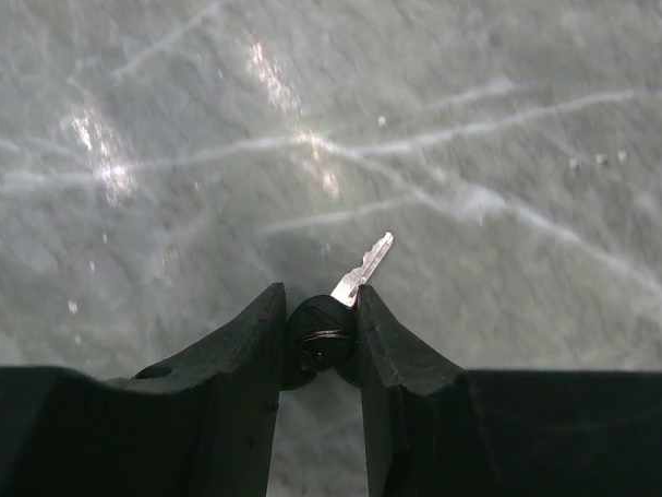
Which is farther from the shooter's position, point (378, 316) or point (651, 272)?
point (651, 272)

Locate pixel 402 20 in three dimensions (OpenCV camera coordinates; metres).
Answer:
(0.026, -0.083, 0.153)

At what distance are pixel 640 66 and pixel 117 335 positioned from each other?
0.717 feet

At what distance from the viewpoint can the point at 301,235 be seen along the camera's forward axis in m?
0.15

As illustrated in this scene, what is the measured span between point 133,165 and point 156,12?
5.4 cm

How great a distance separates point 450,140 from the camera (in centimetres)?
15.6

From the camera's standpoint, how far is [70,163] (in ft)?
0.48

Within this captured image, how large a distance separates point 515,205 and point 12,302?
7.14 inches

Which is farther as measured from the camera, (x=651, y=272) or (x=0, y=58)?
(x=651, y=272)

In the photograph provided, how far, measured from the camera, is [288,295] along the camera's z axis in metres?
0.15

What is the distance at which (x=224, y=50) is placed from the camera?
0.15 m

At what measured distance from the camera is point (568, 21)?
0.518 ft

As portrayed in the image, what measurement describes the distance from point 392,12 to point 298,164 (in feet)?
0.21

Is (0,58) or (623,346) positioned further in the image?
(623,346)

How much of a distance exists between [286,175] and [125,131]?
0.187ft

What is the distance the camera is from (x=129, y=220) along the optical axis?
0.15m

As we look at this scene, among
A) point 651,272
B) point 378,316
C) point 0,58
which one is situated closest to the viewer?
point 378,316

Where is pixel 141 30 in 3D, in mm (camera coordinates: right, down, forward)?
(-66, -75, 146)

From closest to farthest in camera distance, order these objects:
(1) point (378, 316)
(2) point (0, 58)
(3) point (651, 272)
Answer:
(1) point (378, 316) → (2) point (0, 58) → (3) point (651, 272)

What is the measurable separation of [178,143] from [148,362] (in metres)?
0.08

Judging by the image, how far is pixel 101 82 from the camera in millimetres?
146

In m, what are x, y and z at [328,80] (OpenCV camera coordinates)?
(-0.001, -0.060, 0.152)

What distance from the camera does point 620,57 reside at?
0.16m
